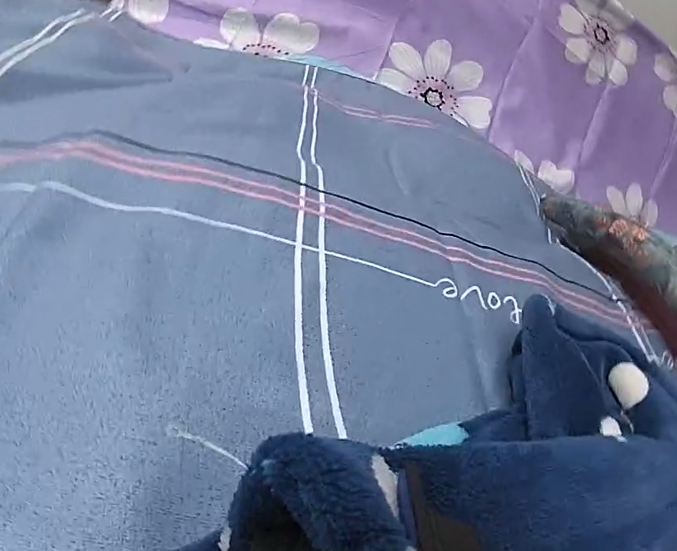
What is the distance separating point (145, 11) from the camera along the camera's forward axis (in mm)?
731

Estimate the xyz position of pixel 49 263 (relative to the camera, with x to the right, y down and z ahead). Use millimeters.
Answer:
(-128, -10, 197)

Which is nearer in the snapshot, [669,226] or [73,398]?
[73,398]

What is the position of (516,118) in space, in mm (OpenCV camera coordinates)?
(363, -340, 976)

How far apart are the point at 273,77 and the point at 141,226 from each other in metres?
0.44

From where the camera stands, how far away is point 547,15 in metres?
0.94

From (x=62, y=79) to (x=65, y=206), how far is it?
23.6 cm

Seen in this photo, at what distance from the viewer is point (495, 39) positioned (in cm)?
93.3

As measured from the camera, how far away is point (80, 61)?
16.40 inches

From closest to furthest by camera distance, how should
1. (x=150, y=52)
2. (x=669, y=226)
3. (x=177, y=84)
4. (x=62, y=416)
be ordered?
1. (x=62, y=416)
2. (x=177, y=84)
3. (x=150, y=52)
4. (x=669, y=226)

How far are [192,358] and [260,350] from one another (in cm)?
3.2

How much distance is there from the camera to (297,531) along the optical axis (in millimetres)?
86

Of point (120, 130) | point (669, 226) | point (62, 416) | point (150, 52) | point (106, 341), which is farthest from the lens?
point (669, 226)

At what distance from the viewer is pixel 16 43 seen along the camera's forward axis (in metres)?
0.37

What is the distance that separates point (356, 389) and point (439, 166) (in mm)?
402

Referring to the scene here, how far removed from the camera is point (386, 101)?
2.287 feet

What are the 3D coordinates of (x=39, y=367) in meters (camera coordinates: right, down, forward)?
(-0.108, 0.029, 0.155)

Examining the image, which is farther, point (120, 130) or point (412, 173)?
point (412, 173)

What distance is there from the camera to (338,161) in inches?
18.13

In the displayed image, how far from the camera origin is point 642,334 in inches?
15.96

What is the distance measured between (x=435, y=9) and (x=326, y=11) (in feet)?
0.71

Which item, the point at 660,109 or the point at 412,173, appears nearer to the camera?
the point at 412,173

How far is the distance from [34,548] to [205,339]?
4.43 inches
